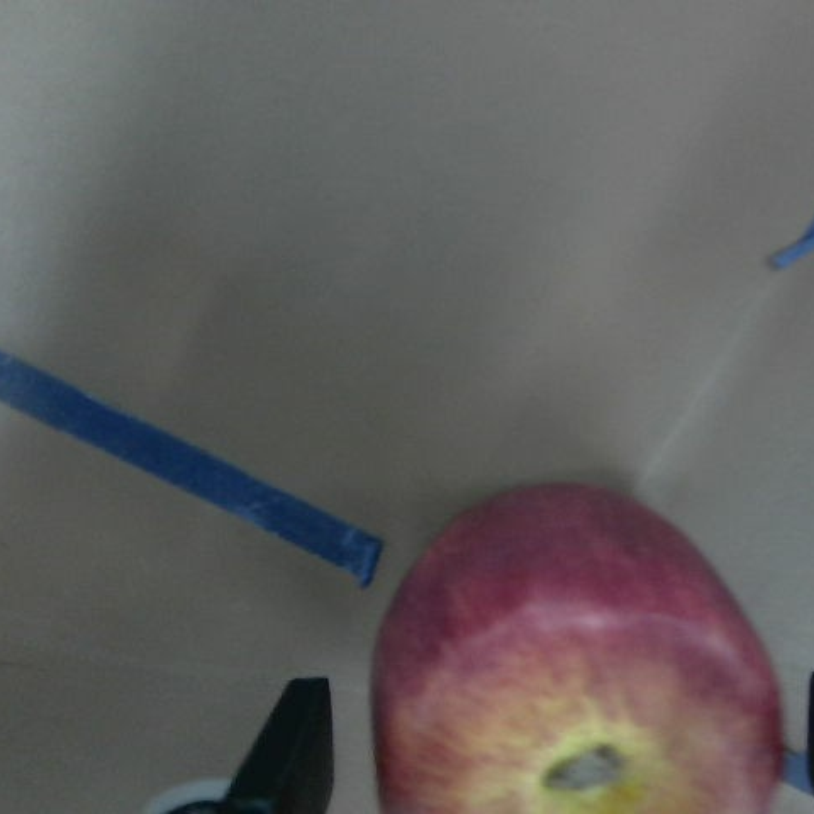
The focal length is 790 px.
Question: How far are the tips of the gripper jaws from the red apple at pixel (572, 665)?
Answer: It's 5cm.

